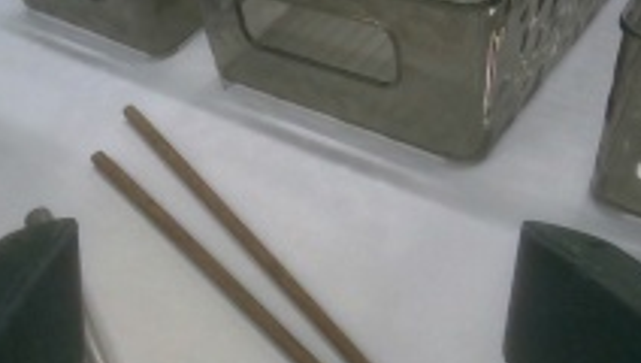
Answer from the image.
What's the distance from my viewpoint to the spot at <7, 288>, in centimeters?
7.1 cm

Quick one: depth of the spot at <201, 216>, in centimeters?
28.7 cm

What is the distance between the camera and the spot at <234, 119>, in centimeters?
32.9 cm

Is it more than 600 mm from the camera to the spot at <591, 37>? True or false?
False

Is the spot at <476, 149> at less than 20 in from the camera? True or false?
True

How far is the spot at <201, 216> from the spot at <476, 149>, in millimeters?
119 mm

